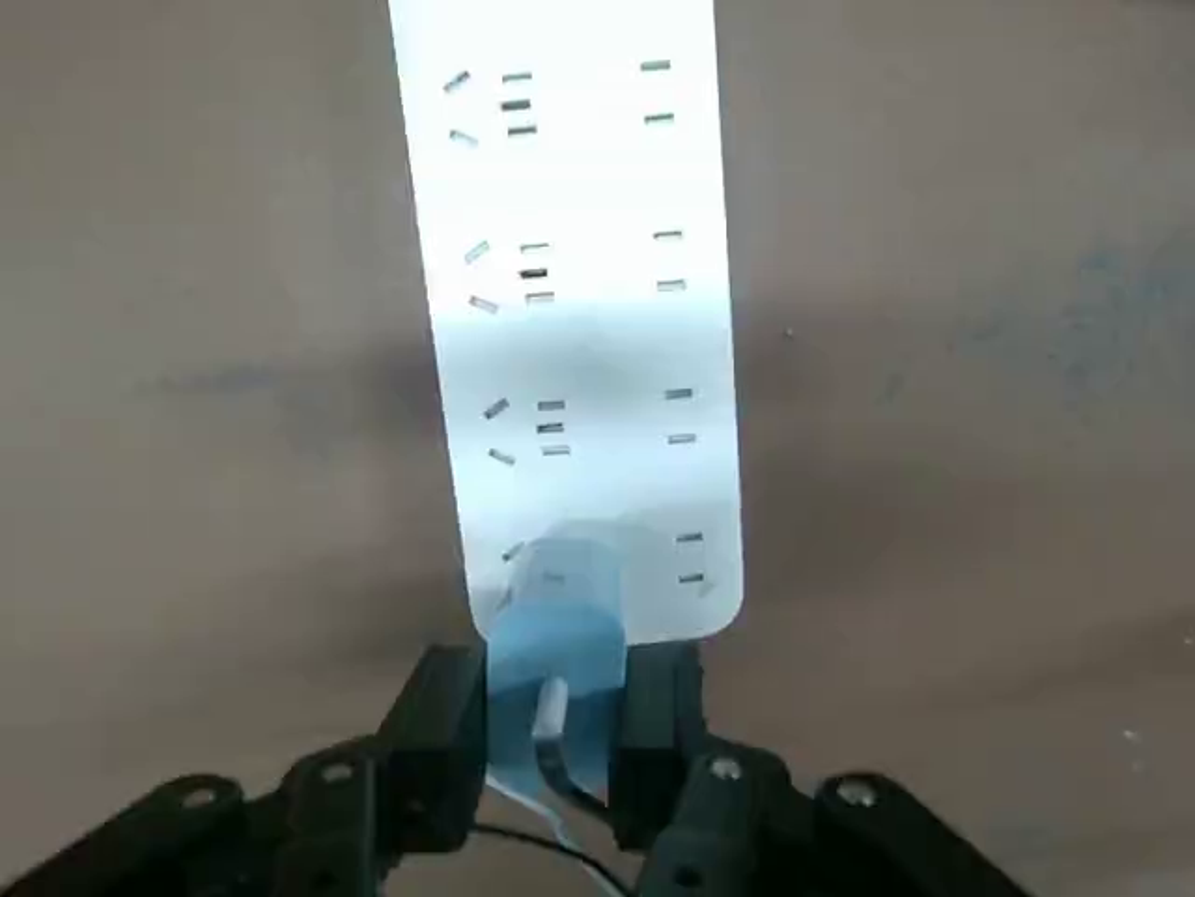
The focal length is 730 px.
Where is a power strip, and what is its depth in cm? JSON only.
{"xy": [579, 281], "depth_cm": 19.0}
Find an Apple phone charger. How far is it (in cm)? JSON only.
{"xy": [557, 617], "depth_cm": 13.2}
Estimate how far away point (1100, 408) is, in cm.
22.7
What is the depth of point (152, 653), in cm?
23.3
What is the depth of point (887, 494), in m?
0.231
